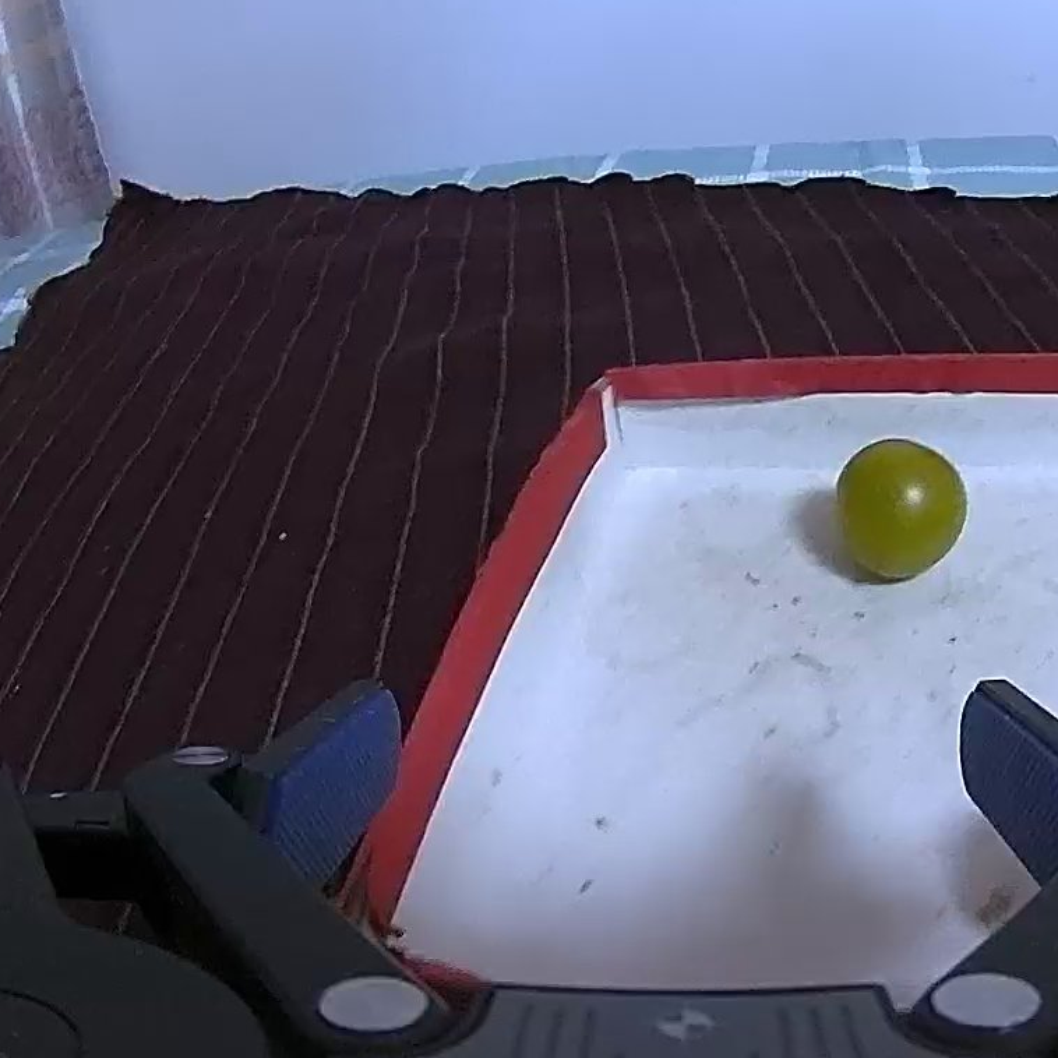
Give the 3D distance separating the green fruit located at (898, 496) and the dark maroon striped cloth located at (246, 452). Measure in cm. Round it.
23 cm
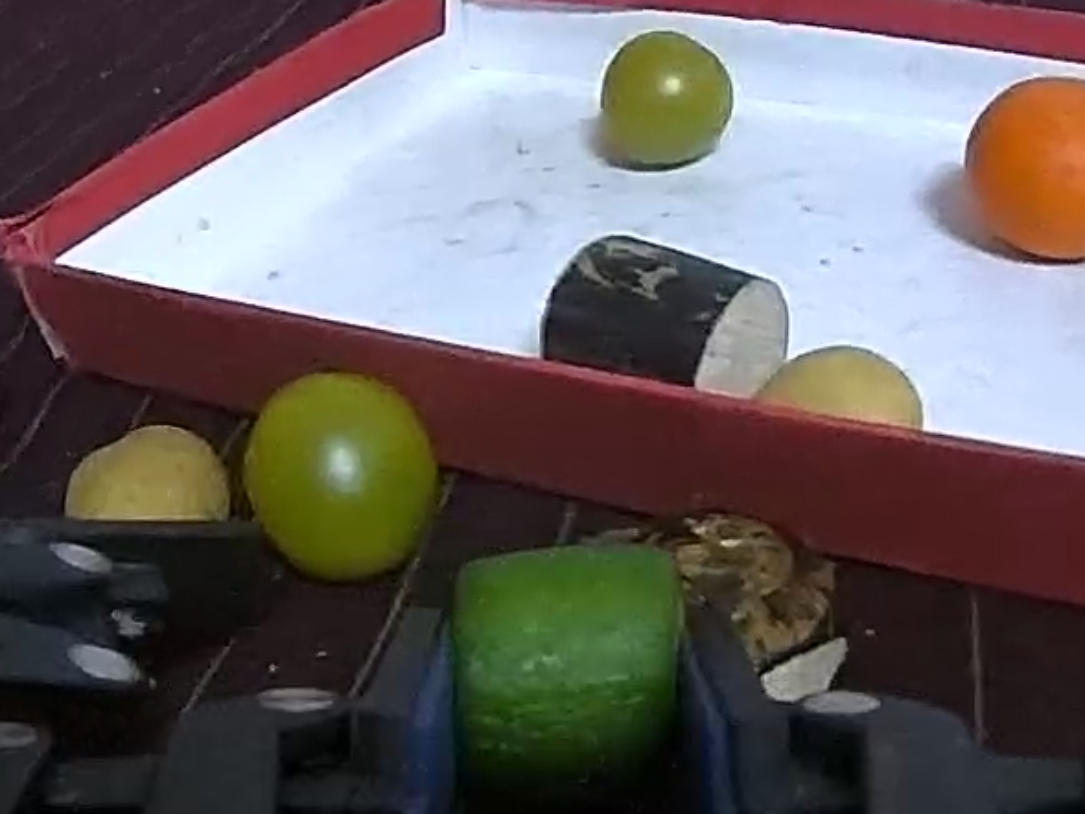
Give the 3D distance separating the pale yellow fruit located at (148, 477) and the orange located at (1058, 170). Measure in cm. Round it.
19 cm
